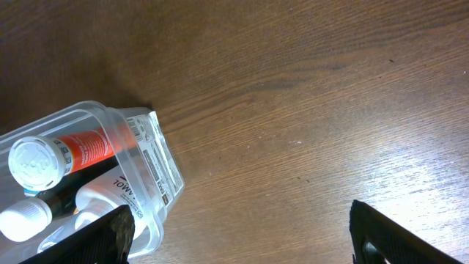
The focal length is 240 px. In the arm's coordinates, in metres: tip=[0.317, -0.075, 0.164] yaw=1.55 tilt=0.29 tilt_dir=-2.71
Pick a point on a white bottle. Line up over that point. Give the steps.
White bottle: pixel (105, 193)
Spot straight below the gripper: (253, 137)
Error right in the picture: about -0.115 m
Error up in the picture: about -0.032 m
Picture right, in the arm's axes = (cos(yaw), sin(yaw)) = (cos(1.55), sin(1.55)) = (0.021, 1.000)
Picture up, in the arm's axes = (-sin(yaw), cos(yaw)) = (-1.000, 0.021)
Move = error right * picture right + error up * picture up = -0.115 * (0.021, 1.000) + (-0.032) * (-1.000, 0.021) = (0.030, -0.116) m
Goal = tip + move = (0.317, -0.075) + (0.030, -0.116) = (0.347, -0.191) m
Distance to move = sqrt(0.030^2 + (-0.116)^2) = 0.120 m
Already lined up (within 0.02 m)? 0.120 >= 0.02, so no
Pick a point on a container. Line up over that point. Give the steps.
Container: pixel (147, 165)
Spot straight below the gripper: (253, 137)
Error right in the picture: about -0.090 m
Error up in the picture: about -0.014 m
Picture right, in the arm's axes = (cos(yaw), sin(yaw)) = (cos(1.55), sin(1.55)) = (0.021, 1.000)
Picture up, in the arm's axes = (-sin(yaw), cos(yaw)) = (-1.000, 0.021)
Move = error right * picture right + error up * picture up = -0.090 * (0.021, 1.000) + (-0.014) * (-1.000, 0.021) = (0.012, -0.090) m
Goal = tip + move = (0.317, -0.075) + (0.012, -0.090) = (0.329, -0.165) m
Distance to move = sqrt(0.012^2 + (-0.090)^2) = 0.091 m
Already lined up (within 0.02 m)? 0.091 >= 0.02, so no
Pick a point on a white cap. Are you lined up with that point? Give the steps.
White cap: pixel (26, 217)
Spot straight below the gripper: (253, 137)
Error right in the picture: about -0.173 m
Error up in the picture: about -0.049 m
Picture right, in the arm's axes = (cos(yaw), sin(yaw)) = (cos(1.55), sin(1.55)) = (0.021, 1.000)
Picture up, in the arm's axes = (-sin(yaw), cos(yaw)) = (-1.000, 0.021)
Move = error right * picture right + error up * picture up = -0.173 * (0.021, 1.000) + (-0.049) * (-1.000, 0.021) = (0.045, -0.174) m
Goal = tip + move = (0.317, -0.075) + (0.045, -0.174) = (0.362, -0.249) m
Distance to move = sqrt(0.045^2 + (-0.174)^2) = 0.180 m
Lined up (within 0.02 m)? 0.180 >= 0.02, so no
